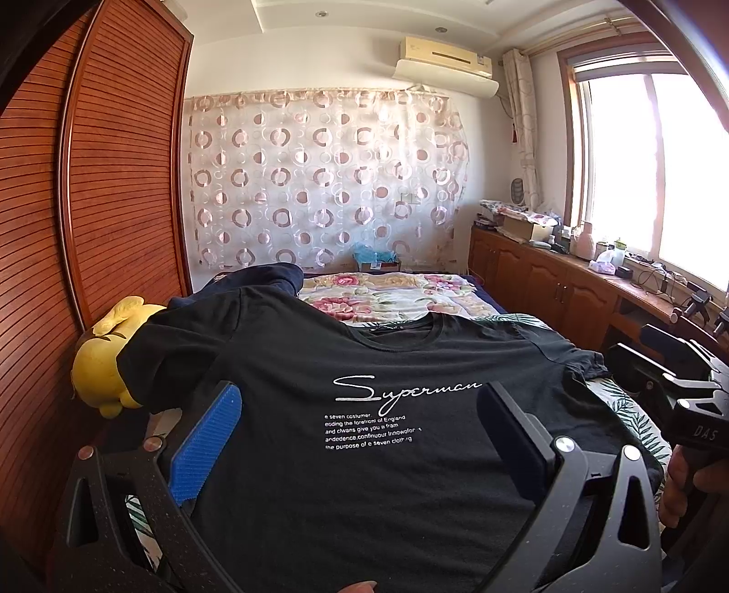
**Let me know the depth of the point at <539, 393>.**
The camera is 0.316 m from the point at <539, 393>.

**which is deeper the point at <458, 403> or the point at <536, 441>**
The point at <458, 403> is deeper.

**is the point at <489, 140> nearer to camera compared to the point at <308, 398>
Return a boolean.**
False

**Which one is closer to the lens, the point at <192, 366> or the point at <490, 292>, in this image?**
The point at <192, 366> is in front.

